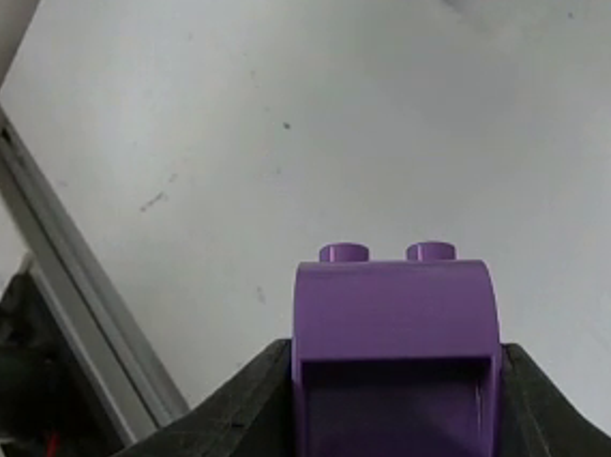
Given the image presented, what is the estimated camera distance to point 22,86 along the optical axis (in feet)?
2.37

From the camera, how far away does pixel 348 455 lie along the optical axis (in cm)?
13.2

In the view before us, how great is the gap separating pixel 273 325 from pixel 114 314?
15.5 centimetres

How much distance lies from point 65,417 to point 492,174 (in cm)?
34.0

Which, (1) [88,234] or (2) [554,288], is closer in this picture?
(2) [554,288]

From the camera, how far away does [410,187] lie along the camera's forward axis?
399 mm

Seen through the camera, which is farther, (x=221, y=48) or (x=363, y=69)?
(x=221, y=48)

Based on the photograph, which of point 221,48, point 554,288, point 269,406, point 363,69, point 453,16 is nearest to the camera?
point 269,406

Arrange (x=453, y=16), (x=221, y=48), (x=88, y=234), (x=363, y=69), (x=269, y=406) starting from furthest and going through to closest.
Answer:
(x=88, y=234) → (x=221, y=48) → (x=363, y=69) → (x=453, y=16) → (x=269, y=406)

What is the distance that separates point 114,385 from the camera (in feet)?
1.80

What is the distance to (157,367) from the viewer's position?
0.52 meters

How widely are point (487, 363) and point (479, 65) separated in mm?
277

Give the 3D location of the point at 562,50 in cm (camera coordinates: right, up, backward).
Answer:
(11.0, 7.6, -35.1)

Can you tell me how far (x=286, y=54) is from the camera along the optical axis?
19.08 inches

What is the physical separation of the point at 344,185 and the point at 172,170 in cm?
15.4

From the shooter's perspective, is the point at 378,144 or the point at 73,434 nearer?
the point at 378,144

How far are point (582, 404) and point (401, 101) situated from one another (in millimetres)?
174

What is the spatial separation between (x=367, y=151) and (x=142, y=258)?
7.69 inches

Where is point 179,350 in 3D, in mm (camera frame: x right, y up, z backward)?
(-73, -72, -510)

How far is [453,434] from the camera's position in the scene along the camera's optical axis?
13.2 centimetres

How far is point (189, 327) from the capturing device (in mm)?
507

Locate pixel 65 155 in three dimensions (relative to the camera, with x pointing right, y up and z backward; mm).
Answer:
(-173, 53, -652)

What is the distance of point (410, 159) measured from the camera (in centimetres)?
40.3
